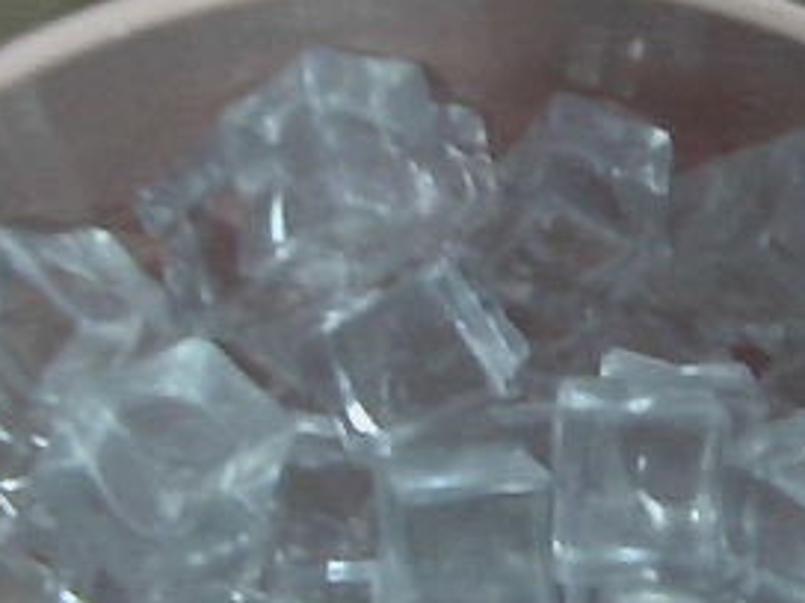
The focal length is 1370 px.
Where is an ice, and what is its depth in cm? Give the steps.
Position in the image: (463, 586)
Edges: (380, 554), (548, 554)
Apparent size = 548 − 380 = 168 px
Physical size ≈ 2.2 cm
Depth = focal length × physical size / apparent size = 1370 × 2.2 / 168 = 17.9 cm
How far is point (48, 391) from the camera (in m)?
0.180
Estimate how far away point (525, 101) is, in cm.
18.6
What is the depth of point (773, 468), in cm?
18.1
